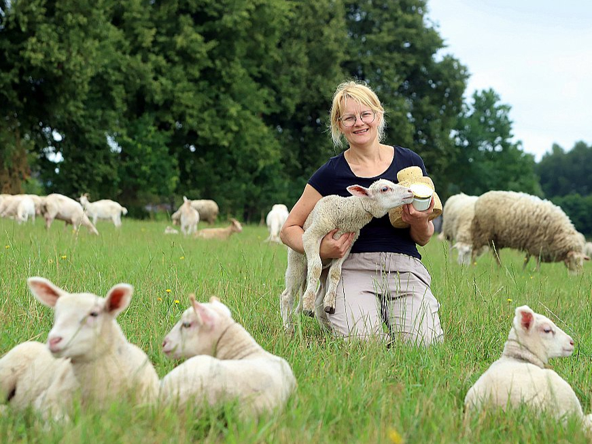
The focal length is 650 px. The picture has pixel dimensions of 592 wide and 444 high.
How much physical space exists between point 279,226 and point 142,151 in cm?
960

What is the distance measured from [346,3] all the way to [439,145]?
28.5 ft

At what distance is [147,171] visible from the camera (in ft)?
78.4

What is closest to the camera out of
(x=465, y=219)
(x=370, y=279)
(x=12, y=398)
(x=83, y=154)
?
(x=12, y=398)

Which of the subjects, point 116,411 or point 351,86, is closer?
point 116,411

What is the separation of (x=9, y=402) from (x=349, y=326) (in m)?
2.22

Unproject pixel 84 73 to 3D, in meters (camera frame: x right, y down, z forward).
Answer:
(-6.15, -4.31, 18.84)

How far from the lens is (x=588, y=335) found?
14.7 ft

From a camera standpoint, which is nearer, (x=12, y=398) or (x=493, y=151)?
(x=12, y=398)

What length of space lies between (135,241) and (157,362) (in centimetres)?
688

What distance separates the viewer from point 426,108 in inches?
1292

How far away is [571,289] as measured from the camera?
7.00 metres

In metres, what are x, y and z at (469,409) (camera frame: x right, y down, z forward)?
(0.71, 0.77, 2.66)

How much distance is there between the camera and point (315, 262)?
167 inches

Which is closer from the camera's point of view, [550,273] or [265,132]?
[550,273]

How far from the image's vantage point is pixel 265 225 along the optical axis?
26.5 metres

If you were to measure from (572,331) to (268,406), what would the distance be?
2.72 meters

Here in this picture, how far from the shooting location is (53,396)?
2.25 metres

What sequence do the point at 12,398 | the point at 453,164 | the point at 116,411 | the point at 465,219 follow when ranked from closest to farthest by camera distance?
the point at 116,411
the point at 12,398
the point at 465,219
the point at 453,164

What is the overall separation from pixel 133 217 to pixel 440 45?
18.5m

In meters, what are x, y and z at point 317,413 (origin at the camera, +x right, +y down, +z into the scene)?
(0.08, 0.71, 2.40)

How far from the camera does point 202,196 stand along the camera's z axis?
29.2 m

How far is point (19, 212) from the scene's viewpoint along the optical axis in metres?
15.3
